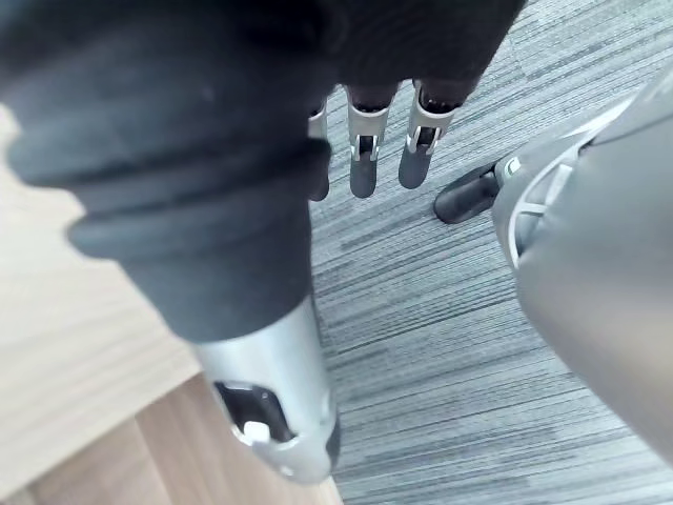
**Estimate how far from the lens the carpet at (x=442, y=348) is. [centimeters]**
Roughly 57.9cm.

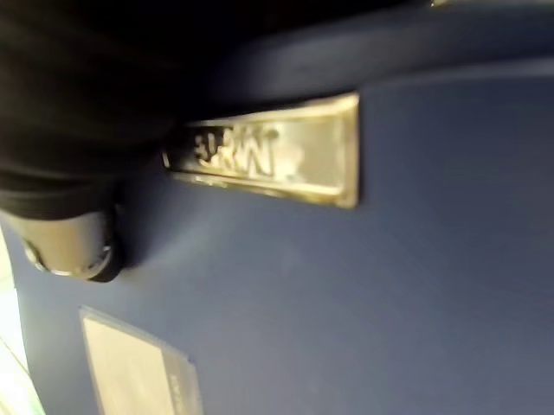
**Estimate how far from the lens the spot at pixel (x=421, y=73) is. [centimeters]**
Roughly 10.2cm.

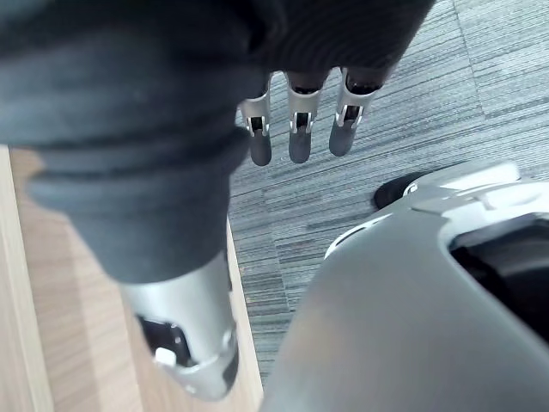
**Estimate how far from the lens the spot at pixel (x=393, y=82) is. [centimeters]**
Roughly 54.8cm.

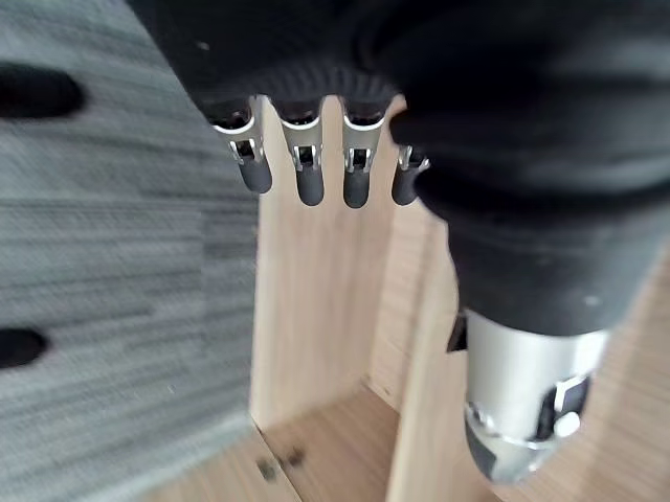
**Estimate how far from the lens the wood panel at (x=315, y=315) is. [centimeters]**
Roughly 76.2cm.

